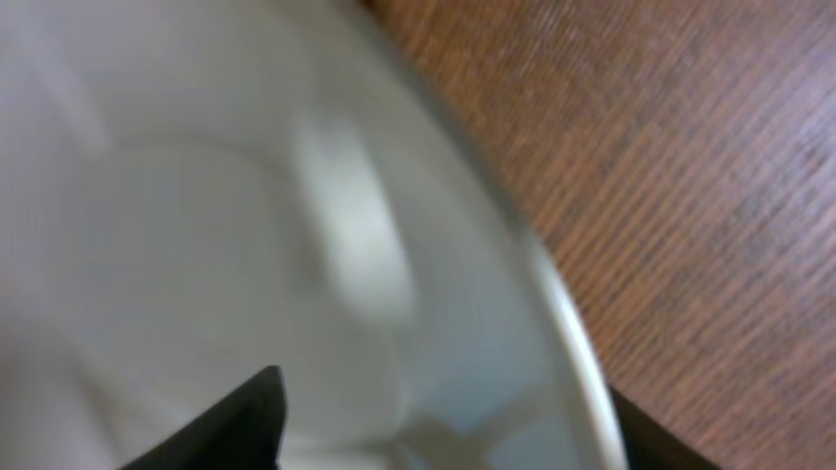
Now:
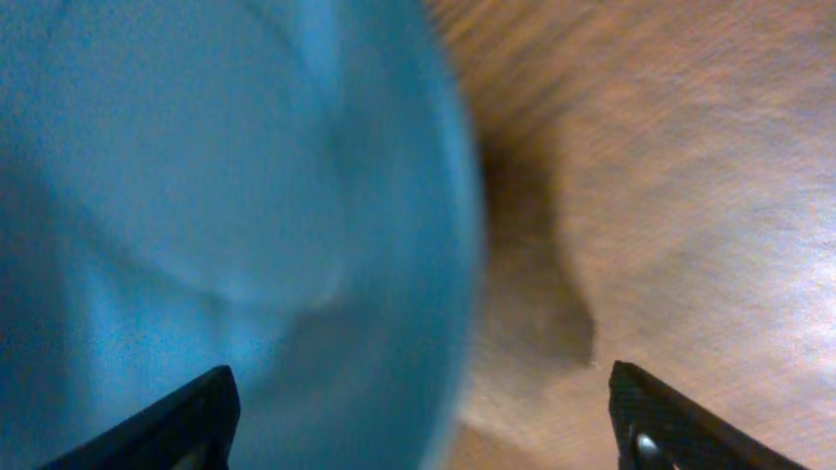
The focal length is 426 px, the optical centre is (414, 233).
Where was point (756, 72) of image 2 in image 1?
out of view
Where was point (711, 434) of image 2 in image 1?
on the gripper
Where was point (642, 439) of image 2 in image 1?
on the gripper
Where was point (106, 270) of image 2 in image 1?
out of view
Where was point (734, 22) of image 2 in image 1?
out of view
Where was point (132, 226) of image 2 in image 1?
out of view
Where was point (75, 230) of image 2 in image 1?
out of view
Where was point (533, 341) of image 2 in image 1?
out of view
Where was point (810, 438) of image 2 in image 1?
out of view
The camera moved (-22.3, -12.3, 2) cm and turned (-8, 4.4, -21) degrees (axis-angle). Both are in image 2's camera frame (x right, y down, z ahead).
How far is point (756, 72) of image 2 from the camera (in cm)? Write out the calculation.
In image 1: out of view, so can't triangulate
Estimated depth ~ 8.1 cm
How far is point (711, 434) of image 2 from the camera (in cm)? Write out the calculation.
In image 1: it moves with the camera, so can't triangulate
Estimated depth ~ 6.4 cm
